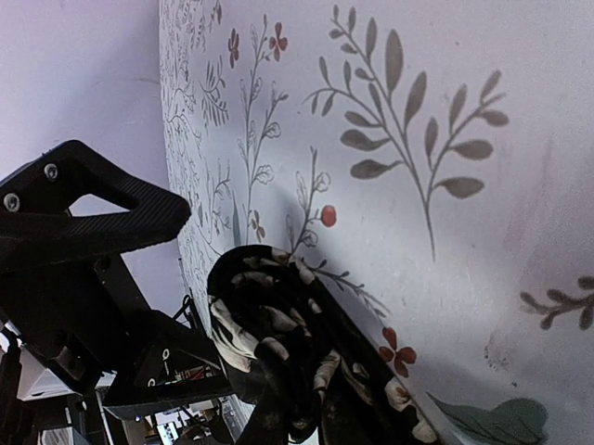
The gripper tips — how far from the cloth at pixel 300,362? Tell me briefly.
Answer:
Approximately 0.9 inches.
